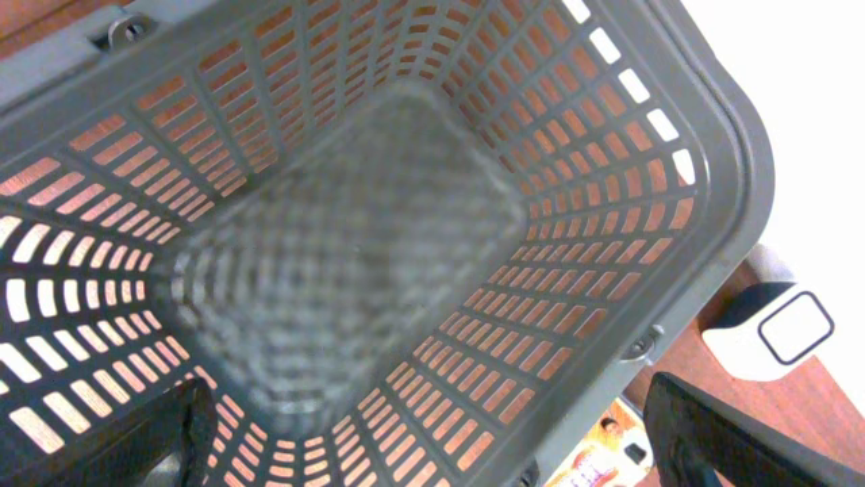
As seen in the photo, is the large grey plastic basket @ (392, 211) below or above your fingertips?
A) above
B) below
A
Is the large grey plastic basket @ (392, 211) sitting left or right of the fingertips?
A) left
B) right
A
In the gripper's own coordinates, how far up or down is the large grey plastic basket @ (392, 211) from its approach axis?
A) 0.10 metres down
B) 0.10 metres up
A
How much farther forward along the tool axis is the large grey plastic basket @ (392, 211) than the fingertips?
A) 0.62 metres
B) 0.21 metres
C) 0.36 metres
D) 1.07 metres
C
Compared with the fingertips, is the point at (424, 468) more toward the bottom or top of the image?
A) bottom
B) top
A
